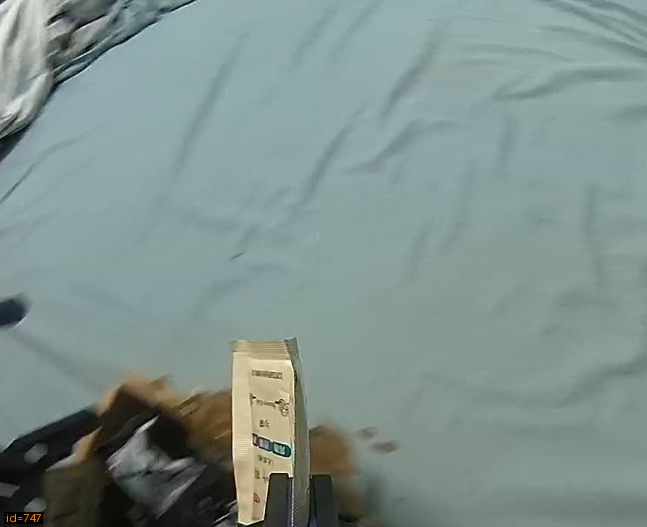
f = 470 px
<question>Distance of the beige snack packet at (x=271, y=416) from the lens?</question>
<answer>Approx. 11.2 cm</answer>
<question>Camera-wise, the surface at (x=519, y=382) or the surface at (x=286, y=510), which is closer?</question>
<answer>The surface at (x=286, y=510)</answer>
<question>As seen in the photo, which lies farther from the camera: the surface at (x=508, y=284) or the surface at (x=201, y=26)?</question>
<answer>The surface at (x=201, y=26)</answer>
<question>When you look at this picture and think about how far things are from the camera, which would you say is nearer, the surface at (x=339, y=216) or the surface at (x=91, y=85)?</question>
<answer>The surface at (x=339, y=216)</answer>
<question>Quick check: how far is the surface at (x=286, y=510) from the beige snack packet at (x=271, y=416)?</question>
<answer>Approx. 2.5 cm</answer>
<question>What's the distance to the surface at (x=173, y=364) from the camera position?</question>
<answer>Approx. 31.5 cm</answer>
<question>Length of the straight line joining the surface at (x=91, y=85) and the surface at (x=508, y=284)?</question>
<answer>Approx. 66.6 cm</answer>
